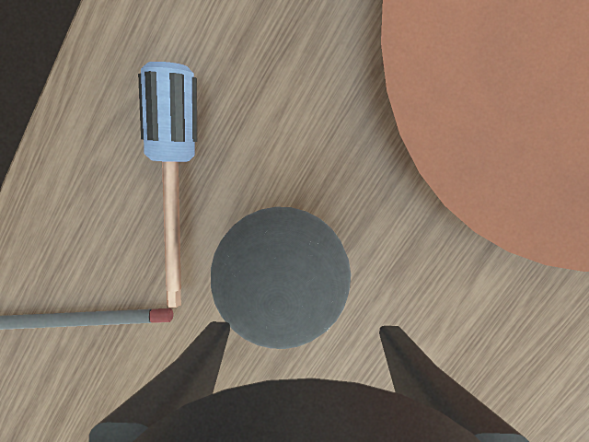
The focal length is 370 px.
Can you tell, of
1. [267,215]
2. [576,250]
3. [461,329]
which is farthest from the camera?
[461,329]

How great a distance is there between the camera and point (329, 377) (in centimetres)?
23.8

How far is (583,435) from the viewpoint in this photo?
0.810 feet

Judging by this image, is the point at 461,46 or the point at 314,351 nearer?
the point at 461,46

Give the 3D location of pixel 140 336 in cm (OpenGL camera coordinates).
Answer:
(-9.6, -7.2, -23.2)

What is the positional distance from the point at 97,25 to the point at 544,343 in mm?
316

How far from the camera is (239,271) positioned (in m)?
0.16

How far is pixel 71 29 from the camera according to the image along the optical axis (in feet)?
0.64

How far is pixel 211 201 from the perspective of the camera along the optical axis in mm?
213

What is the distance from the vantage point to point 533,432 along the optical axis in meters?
0.25

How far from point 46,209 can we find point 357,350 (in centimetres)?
20.3

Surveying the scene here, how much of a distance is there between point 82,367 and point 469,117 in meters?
0.27

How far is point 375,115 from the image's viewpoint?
203mm

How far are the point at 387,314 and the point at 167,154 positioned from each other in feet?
0.51

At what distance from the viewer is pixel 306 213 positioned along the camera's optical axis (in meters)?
0.18

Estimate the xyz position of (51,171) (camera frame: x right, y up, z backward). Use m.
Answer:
(-0.137, 0.028, -0.210)

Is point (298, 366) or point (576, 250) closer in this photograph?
point (576, 250)
